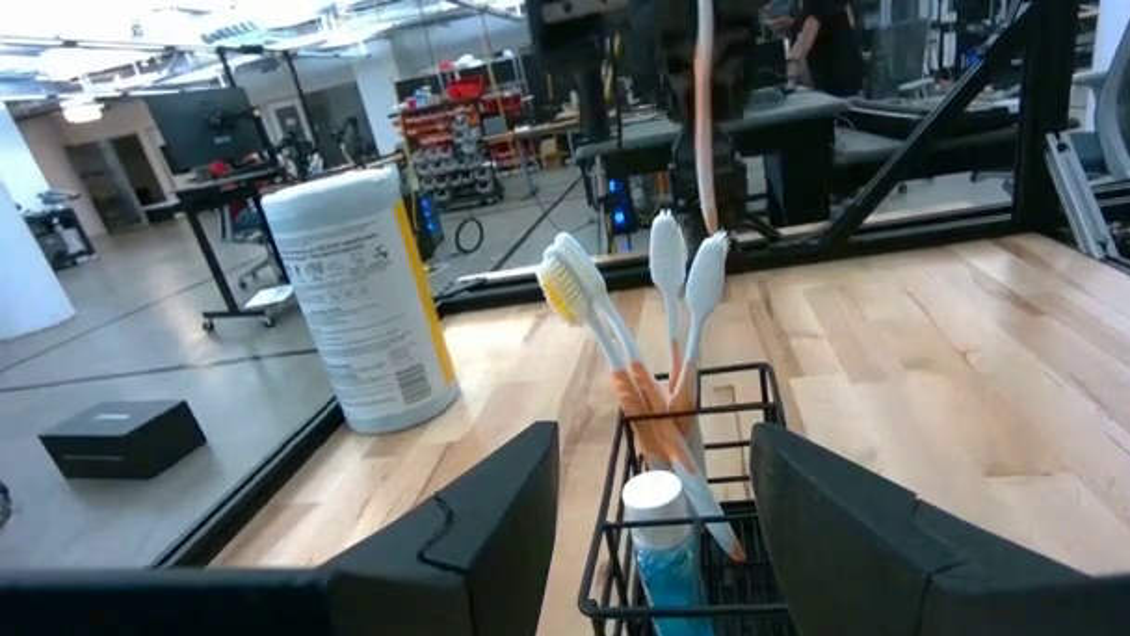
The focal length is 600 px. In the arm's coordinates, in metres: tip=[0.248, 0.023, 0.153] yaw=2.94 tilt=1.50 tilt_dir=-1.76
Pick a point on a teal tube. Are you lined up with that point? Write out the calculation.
Teal tube: at (662, 556)
Going straight down, the gripper lands: below the image
Offset right in the image ≈ -0.006 m
Offset up in the image ≈ 0.076 m
Image right, in the arm's axes = (cos(yaw), sin(yaw)) = (cos(2.94), sin(2.94)) = (-0.980, 0.200)
Image up, in the arm's axes = (-sin(yaw), cos(yaw)) = (-0.200, -0.980)
Move = offset right × image right + offset up × image up = -0.006 × (-0.980, 0.200) + 0.076 × (-0.200, -0.980) = (-0.009, -0.076) m
Goal = tip + move = (0.248, 0.023) + (-0.009, -0.076) = (0.239, -0.053) m
Length of the move = √((-0.009)² + (-0.076)²) = 0.077 m
Lined up (within 0.02 m)? 0.077 ≥ 0.02, so no
